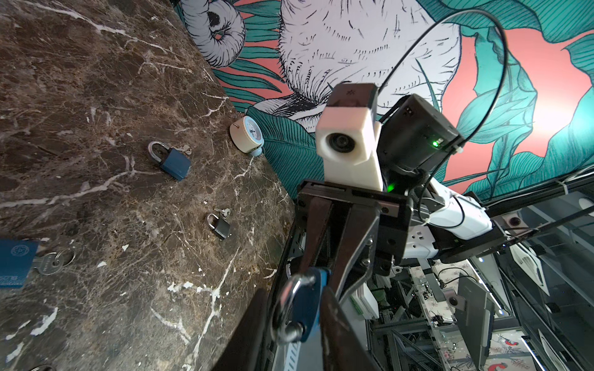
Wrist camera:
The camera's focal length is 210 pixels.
Were the photo printed and hung upside down on a wall, which of the padlock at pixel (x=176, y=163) or the silver key at pixel (x=46, y=264) would be seen nearer the floor? -> the padlock
After a horizontal flip of the picture, which one should I tell a viewer is the rightmost, the silver key at pixel (x=46, y=264) or the padlock? -> the silver key
Measuring the gap starting at the gripper and ending at the padlock, which direction would the ruler point, from the camera's view, right or left? -> left
In a camera coordinate system whose z axis points into the scene, would the padlock sit at a higher z than the silver key at pixel (x=46, y=264)? -> yes
If the silver key at pixel (x=46, y=264) and the padlock swapped places, would the silver key at pixel (x=46, y=264) look smaller to the camera afterward? -> yes
If you crop this photo a little at a time from the bottom edge, which of the silver key at pixel (x=46, y=264) or the padlock gets cut off first? -> the silver key
